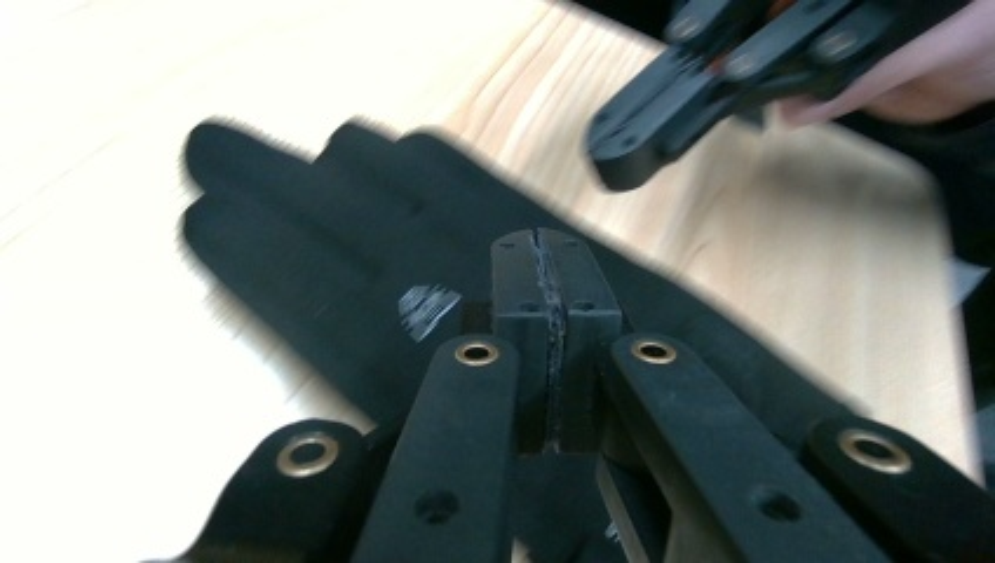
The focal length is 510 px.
Q1. What gripper opening do I need for the small white logo seen at (425,301)? Reply in plain English.
A1. For the small white logo seen at (425,301), the width is 1.6 centimetres.

Q2. What's the camera's distance to the small white logo seen at (425,301)? Reply in plain English.
A2. The photo places the small white logo seen at (425,301) at a depth of 14.9 centimetres.

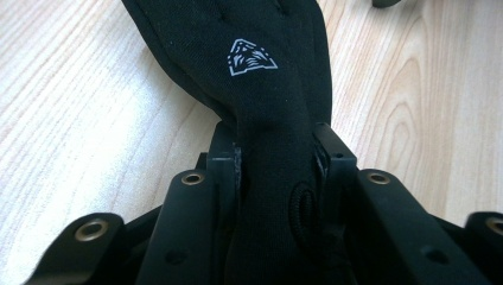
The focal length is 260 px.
Q3. What's the camera's distance to the small white logo? Reply in plain English.
A3. The photo places the small white logo at a depth of 9.5 centimetres.

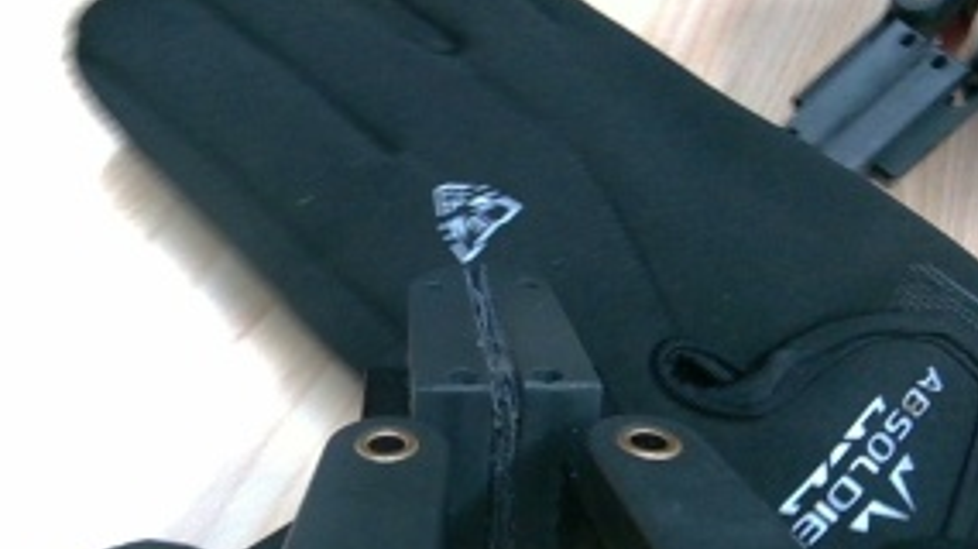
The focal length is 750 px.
Q4. What's the camera's distance to the glove? Reply in plain English.
A4. The photo places the glove at a depth of 12.6 centimetres.

